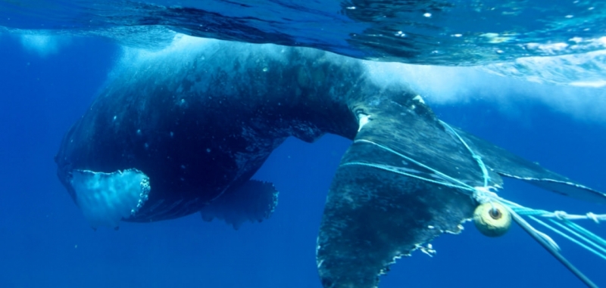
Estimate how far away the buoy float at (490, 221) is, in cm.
304.7
